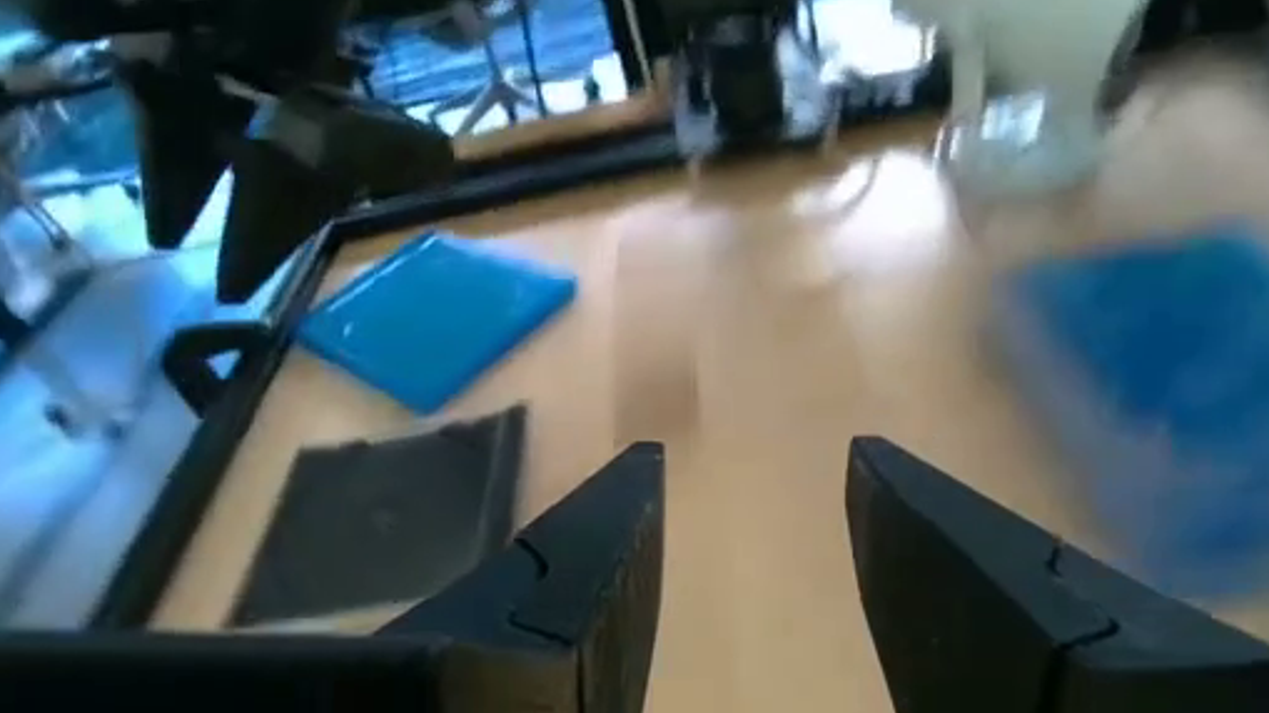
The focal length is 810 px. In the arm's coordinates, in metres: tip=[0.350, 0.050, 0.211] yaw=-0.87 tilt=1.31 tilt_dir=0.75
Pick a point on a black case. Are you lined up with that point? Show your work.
Black case: at (387, 522)
Going straight down, the gripper lands: below the image
Offset right in the image ≈ -0.196 m
Offset up in the image ≈ 0.207 m
Image right, in the arm's axes = (cos(yaw), sin(yaw)) = (cos(-0.87), sin(-0.87)) = (0.645, -0.764)
Image up, in the arm's axes = (-sin(yaw), cos(yaw)) = (0.764, 0.645)
Move = offset right · image right + offset up · image up = -0.196 · (0.645, -0.764) + 0.207 · (0.764, 0.645) = (0.032, 0.283) m
Goal = tip + move = (0.350, 0.050) + (0.032, 0.283) = (0.382, 0.333) m
Distance to move = √(0.032² + 0.283²) = 0.285 m
Lined up (within 0.02 m)? 0.285 ≥ 0.02, so no
